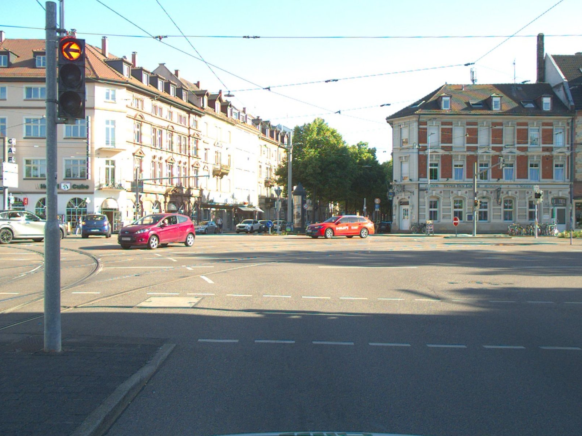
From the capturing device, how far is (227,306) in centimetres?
942

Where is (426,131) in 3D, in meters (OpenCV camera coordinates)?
(13.33, -8.13, 57.80)

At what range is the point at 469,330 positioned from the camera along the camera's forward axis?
796 centimetres

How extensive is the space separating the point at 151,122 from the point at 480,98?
35.2m

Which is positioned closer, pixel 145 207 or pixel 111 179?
pixel 111 179

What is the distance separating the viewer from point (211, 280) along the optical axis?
42.2 feet

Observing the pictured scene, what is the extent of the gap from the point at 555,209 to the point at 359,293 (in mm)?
53153

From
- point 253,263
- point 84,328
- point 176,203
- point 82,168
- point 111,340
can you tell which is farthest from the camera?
point 176,203

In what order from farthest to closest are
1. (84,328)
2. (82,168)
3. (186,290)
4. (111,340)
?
(82,168), (186,290), (84,328), (111,340)

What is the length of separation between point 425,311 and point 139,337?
14.8ft

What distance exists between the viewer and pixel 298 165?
68.9 meters

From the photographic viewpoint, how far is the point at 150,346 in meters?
6.55

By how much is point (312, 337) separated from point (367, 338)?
0.68m

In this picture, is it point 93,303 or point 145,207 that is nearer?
point 93,303

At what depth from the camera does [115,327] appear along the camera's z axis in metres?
7.53

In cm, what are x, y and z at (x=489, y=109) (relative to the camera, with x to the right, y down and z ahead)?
(1966, -1023, 5799)

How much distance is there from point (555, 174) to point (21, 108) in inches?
2075

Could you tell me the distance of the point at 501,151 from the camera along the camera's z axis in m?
57.7

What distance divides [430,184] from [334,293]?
158 ft

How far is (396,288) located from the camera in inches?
479

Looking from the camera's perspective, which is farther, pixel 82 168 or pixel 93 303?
pixel 82 168

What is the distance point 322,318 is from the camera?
861cm

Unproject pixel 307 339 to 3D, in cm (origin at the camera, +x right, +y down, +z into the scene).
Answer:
(20, 141, 718)
